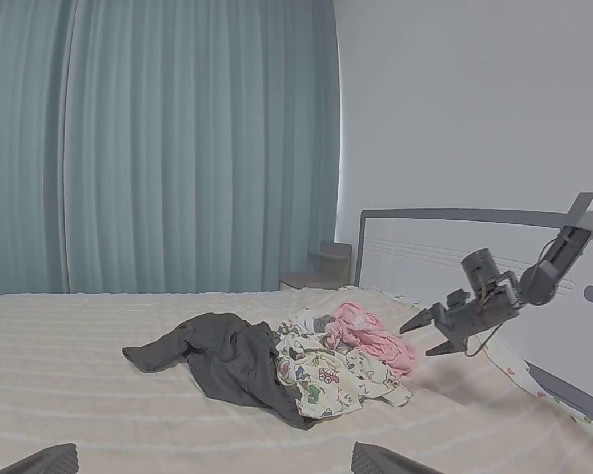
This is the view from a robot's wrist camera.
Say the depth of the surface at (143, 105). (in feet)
5.0
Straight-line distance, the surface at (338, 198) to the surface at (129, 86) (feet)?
4.8
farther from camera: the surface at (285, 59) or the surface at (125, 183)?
surface at (285, 59)
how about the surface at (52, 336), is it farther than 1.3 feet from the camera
Yes
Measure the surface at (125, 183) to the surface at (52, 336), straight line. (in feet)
3.4
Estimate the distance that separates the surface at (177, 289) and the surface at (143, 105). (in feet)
3.6
